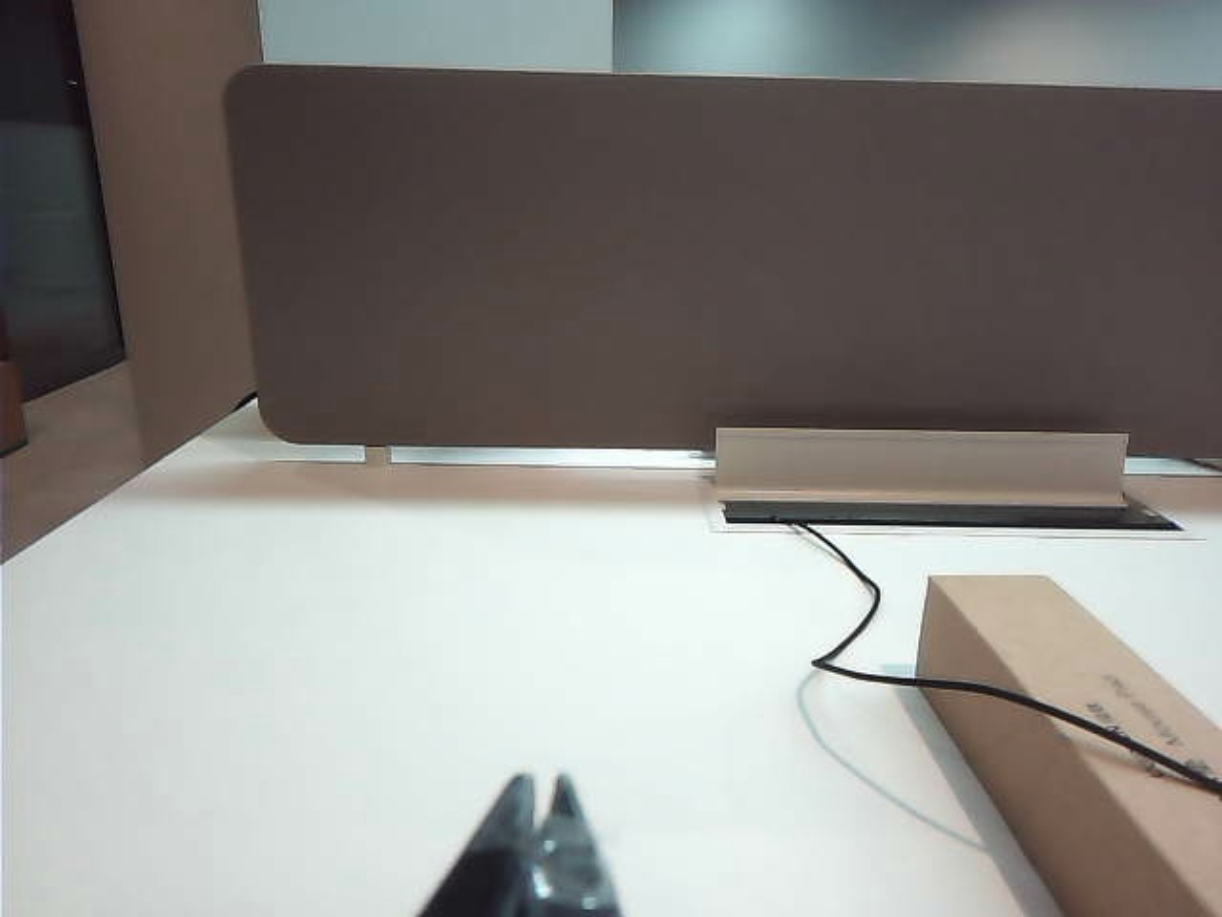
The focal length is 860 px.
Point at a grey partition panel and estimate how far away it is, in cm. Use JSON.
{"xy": [726, 258], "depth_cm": 74.9}
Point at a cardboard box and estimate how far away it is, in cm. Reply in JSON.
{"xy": [1070, 734], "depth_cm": 33.5}
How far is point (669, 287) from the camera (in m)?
0.76
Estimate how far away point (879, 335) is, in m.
0.77
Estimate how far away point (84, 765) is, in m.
0.40
